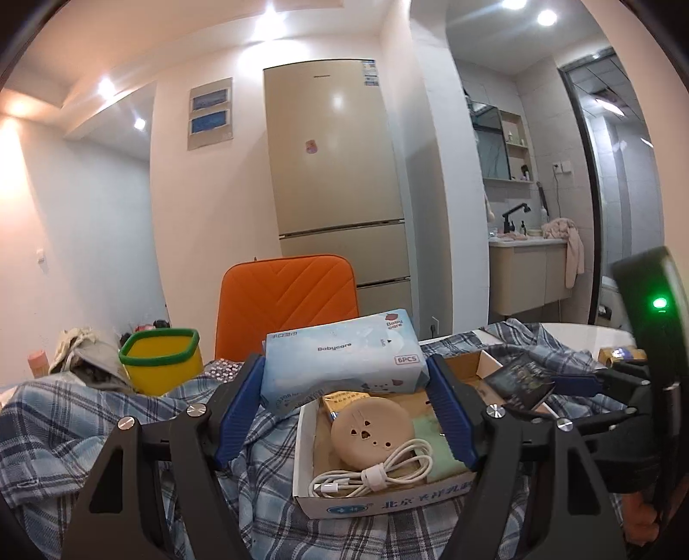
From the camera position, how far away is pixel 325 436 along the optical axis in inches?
10.48

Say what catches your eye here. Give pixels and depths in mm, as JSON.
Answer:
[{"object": "pale blue wet wipes pack", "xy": [345, 358], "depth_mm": 109}]

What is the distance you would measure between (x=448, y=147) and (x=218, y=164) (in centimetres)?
133.5

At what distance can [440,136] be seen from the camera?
43.14 inches

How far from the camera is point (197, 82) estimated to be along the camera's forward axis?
1.231 metres

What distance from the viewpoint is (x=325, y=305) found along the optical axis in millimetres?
531

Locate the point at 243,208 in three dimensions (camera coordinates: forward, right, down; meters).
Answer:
(1.467, -0.597, -0.475)

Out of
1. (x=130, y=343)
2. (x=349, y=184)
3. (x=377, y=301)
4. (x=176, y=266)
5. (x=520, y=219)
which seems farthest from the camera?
(x=520, y=219)

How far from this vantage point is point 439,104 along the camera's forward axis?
3.468 feet

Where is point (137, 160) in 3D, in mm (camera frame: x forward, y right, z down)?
(2288, -2601, -1601)

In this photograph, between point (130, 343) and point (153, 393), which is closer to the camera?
point (153, 393)

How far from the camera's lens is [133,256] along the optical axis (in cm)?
236.3

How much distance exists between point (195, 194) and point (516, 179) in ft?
7.465

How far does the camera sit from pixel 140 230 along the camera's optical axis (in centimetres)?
246.5

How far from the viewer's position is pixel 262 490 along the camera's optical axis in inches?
7.09

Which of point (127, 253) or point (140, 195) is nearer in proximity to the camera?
point (127, 253)

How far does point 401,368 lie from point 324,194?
1.013 metres

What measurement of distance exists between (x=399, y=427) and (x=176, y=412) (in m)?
0.259
